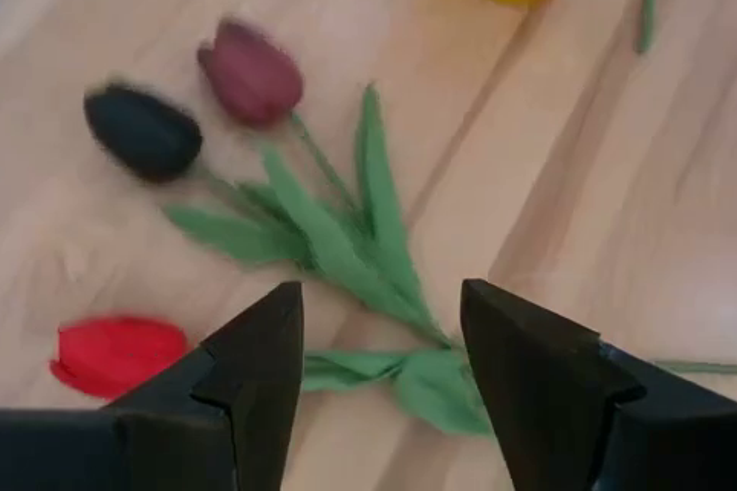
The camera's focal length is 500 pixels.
At a 1.9 centimeters opening, is the maroon tulip seen at column 253, row 72 too wide for the gripper fingers? Reply YES or NO.
YES
Considering only the image's vertical axis, to reach the maroon tulip seen at column 253, row 72, which way does the red tulip seen at column 120, row 351 need to move?
up
In the image, is the near-black tulip seen at column 147, row 130 down or up with respect to the red tulip seen at column 120, row 351?
up
Centring the near-black tulip seen at column 147, row 130 horizontally in the frame: does it need to travel right or left?
right
what move in the camera's directions, left/right, up/down and forward/back, gets the green stem seen at column 300, row 126 to where the red tulip seen at column 120, row 351 is? (in centimetres) Count right and down and forward as positive.
[-6, 9, -5]
